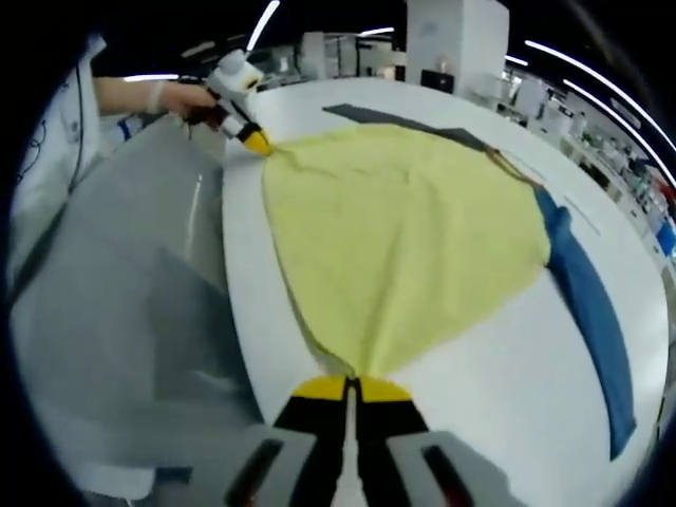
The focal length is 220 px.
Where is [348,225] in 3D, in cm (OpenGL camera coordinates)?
(-0.1, 4.4, -20.5)

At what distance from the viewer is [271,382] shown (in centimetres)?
12.5

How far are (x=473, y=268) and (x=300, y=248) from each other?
0.500 feet

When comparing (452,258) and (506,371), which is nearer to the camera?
(506,371)

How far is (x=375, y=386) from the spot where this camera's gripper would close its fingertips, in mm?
32

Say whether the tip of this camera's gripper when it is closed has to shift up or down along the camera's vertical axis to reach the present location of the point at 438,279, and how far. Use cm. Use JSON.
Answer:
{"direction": "up", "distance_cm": 5.0}

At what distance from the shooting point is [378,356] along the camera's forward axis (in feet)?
0.44

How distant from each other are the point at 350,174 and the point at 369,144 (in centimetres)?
10.9

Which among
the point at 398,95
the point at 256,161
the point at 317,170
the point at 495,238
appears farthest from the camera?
the point at 398,95

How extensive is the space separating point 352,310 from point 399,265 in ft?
0.18

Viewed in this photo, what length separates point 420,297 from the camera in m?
0.16

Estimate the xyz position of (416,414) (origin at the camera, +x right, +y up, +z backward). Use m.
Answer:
(0.026, -0.055, -0.071)

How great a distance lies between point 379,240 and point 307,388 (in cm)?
13.8

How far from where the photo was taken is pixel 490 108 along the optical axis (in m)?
1.74

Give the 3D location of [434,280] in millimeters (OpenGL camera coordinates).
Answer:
(67, -6, -166)

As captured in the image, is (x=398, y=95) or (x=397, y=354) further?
(x=398, y=95)

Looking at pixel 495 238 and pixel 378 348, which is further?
pixel 495 238

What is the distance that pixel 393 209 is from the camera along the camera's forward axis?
0.22 meters

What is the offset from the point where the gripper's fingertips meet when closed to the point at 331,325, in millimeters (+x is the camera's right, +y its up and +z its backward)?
(-24, 19, -21)

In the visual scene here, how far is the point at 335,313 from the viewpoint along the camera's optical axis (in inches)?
6.08

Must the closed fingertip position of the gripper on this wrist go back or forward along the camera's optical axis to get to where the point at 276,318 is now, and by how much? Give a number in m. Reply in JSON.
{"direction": "forward", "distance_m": 0.024}

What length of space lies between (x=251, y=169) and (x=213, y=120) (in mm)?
126

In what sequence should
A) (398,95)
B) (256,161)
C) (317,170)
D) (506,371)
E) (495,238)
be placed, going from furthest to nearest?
(398,95)
(256,161)
(317,170)
(495,238)
(506,371)

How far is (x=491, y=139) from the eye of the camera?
401 millimetres

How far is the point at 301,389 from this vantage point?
0.295 feet

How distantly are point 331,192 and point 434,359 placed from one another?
196 mm

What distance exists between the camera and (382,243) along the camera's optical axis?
7.49 inches
